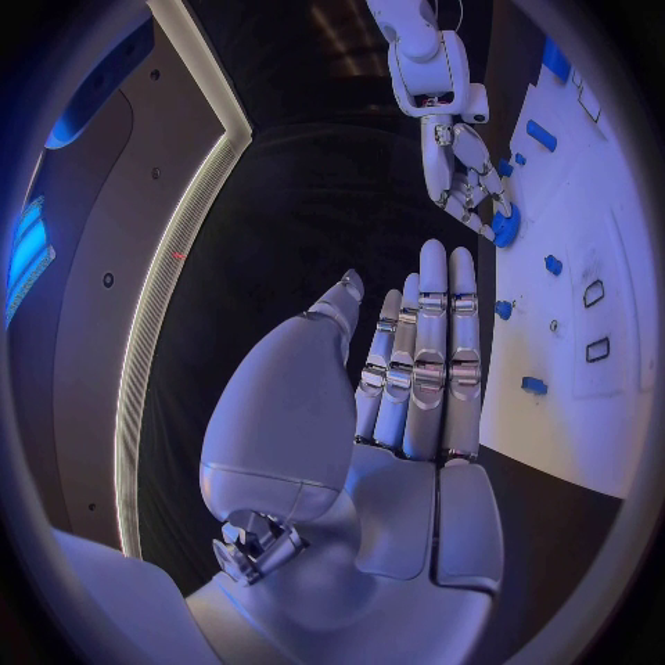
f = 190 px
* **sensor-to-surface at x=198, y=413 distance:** 31.3 inches
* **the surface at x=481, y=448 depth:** 7.4 inches
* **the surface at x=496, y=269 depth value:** 9.9 inches
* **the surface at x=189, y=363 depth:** 34.5 inches
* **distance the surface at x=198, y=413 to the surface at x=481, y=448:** 43.9 inches
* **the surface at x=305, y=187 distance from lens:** 32.9 inches
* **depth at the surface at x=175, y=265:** 40.0 inches
